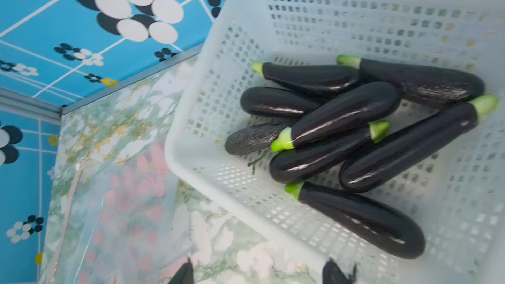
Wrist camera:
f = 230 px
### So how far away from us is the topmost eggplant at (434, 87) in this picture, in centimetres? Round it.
25cm

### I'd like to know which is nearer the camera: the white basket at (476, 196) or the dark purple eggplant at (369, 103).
the white basket

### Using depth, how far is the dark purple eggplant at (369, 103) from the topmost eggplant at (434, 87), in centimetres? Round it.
7cm

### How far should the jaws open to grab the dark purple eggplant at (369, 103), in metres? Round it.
0.04m

